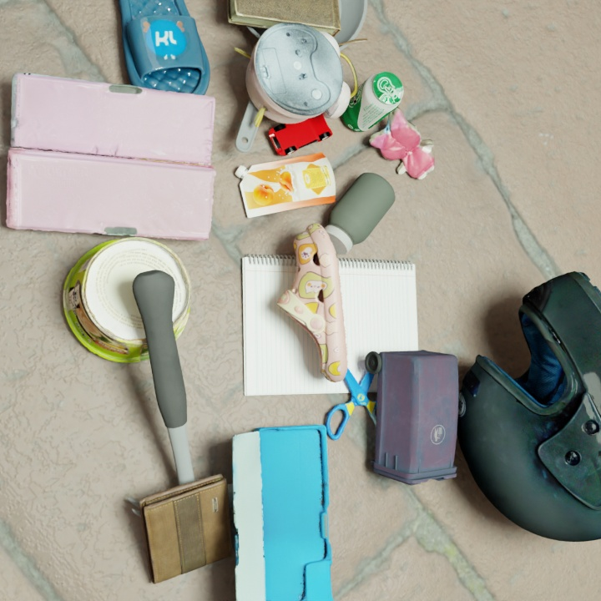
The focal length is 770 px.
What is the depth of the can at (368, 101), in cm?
101.3
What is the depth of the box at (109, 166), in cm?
88.1
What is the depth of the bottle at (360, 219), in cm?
100.7
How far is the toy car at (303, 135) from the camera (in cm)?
101.2
